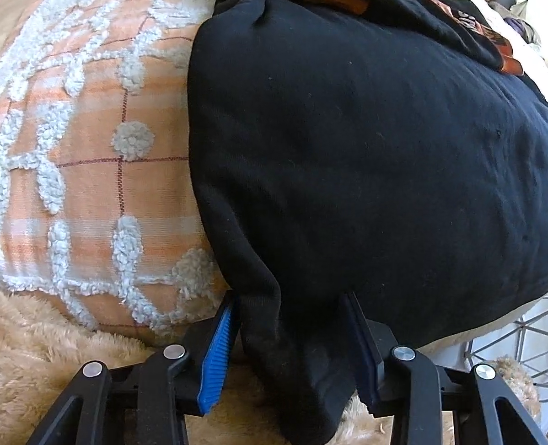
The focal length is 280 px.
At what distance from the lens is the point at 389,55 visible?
0.435 feet

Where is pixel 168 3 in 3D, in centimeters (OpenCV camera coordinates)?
(-7.6, -15.4, 14.3)

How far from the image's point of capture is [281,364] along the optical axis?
9.3 centimetres

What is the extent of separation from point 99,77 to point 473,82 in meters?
0.242

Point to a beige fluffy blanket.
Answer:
[15,379]

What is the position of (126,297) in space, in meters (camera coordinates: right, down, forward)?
(-0.063, 0.031, 0.105)

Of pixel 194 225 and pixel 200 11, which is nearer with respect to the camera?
pixel 194 225

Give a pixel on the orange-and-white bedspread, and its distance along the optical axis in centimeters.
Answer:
(74,151), 10.1 centimeters

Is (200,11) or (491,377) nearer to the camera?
(491,377)

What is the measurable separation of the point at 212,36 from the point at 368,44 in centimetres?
9.1

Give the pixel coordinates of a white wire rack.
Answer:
(531, 352)

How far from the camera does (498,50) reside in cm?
18.6

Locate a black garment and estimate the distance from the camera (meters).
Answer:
[380, 160], 0.113 meters

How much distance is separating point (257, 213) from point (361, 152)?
5.0 cm

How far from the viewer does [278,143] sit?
102 mm

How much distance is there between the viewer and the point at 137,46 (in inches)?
4.66

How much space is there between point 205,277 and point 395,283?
0.084 m

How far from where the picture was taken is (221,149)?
9.6 centimetres

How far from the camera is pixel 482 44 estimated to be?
188mm

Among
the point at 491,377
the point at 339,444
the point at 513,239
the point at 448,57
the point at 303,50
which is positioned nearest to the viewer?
the point at 491,377

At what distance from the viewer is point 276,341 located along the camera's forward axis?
0.095 metres
